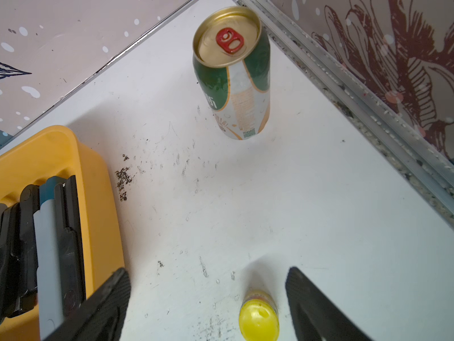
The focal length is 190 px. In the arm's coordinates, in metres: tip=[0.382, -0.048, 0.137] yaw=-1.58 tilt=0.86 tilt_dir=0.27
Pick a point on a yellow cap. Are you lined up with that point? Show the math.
Yellow cap: at (258, 318)
Spot straight below the gripper: (244, 259)
Gap right in the image ~ 0.013 m
Gap up in the image ~ -0.040 m
Image right, in the arm's axes = (cos(yaw), sin(yaw)) = (cos(-1.58), sin(-1.58)) = (-0.009, -1.000)
Image up, in the arm's axes = (-sin(yaw), cos(yaw)) = (1.000, -0.009)
Move = gap right * image right + gap up * image up = 0.013 * (-0.009, -1.000) + (-0.040) * (1.000, -0.009) = (-0.040, -0.013) m
Target = tip + move = (0.382, -0.048) + (-0.040, -0.013) = (0.342, -0.061) m
Distance to move = sqrt((-0.040)**2 + (-0.013)**2) = 0.042 m
Lined up (within 0.02 m)? 0.042 >= 0.02, so no
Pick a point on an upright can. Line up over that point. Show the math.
Upright can: at (231, 74)
Spot straight below the gripper: (244, 259)
Gap right in the image ~ 0.013 m, ignoring height (the point only appears left of the landing spot because of the viewpoint)
Gap up in the image ~ 0.126 m
Image right, in the arm's axes = (cos(yaw), sin(yaw)) = (cos(-1.58), sin(-1.58)) = (-0.009, -1.000)
Image up, in the arm's axes = (-sin(yaw), cos(yaw)) = (1.000, -0.009)
Move = gap right * image right + gap up * image up = 0.013 * (-0.009, -1.000) + 0.126 * (1.000, -0.009) = (0.126, -0.014) m
Target = tip + move = (0.382, -0.048) + (0.126, -0.014) = (0.508, -0.062) m
Distance to move = sqrt(0.126**2 + (-0.014)**2) = 0.127 m
Lined up before moving (within 0.02 m)? 0.127 >= 0.02, so no
